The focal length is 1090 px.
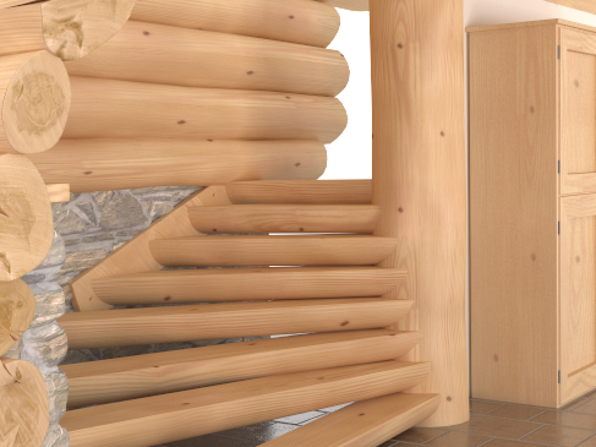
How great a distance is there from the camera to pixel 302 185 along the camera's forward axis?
22.6 feet

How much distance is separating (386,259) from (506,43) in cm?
163

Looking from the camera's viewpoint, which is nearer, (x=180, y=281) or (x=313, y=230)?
(x=180, y=281)

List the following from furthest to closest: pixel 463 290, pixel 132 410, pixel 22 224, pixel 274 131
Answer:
1. pixel 274 131
2. pixel 463 290
3. pixel 132 410
4. pixel 22 224

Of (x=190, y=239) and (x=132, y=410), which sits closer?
(x=132, y=410)

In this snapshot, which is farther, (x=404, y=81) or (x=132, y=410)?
(x=404, y=81)

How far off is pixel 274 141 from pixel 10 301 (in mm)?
3865

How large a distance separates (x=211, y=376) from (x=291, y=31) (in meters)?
3.00

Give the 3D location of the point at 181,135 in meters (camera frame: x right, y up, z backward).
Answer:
(-0.72, 0.54, -6.65)

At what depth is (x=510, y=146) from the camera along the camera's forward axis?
7.03 m

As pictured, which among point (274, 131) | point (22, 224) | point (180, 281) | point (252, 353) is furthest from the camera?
point (274, 131)

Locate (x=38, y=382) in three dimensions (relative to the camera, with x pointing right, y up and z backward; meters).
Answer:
(-0.96, -0.59, -3.93)

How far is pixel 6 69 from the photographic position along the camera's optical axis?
3.69m

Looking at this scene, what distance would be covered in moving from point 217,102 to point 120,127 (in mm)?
900

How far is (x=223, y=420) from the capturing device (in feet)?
16.9

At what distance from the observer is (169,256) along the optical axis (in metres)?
6.51

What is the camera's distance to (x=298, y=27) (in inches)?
303

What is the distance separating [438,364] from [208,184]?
182 cm

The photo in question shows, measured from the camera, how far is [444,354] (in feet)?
21.4

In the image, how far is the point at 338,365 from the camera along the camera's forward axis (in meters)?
6.19

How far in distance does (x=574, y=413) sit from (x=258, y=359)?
2.21 metres

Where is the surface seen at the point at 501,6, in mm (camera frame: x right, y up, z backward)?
(1380, 1483, -7610)

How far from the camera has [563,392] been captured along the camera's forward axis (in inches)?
275
